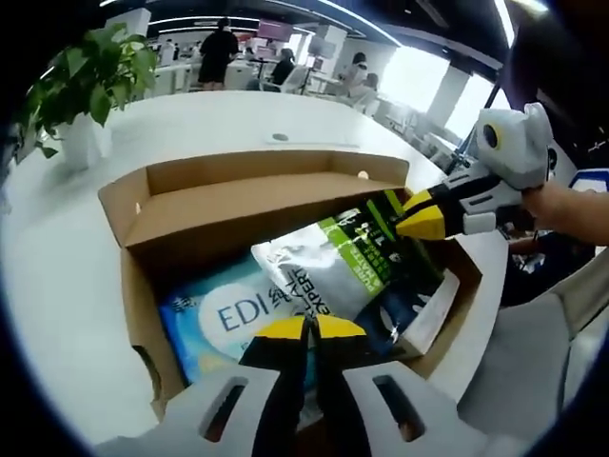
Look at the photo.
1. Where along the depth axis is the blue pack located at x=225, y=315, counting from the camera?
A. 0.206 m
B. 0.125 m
B.
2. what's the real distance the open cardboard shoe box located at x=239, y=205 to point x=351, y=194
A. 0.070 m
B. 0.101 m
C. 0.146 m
B.
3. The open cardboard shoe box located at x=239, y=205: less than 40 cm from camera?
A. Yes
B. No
A.
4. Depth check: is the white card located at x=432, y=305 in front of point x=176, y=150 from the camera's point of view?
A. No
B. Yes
B.
